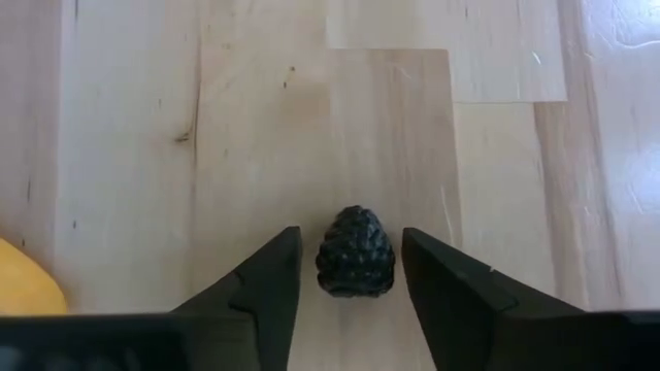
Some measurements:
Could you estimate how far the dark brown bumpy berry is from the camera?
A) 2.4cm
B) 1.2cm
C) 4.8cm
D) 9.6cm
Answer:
D
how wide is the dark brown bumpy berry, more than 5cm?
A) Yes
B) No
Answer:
B
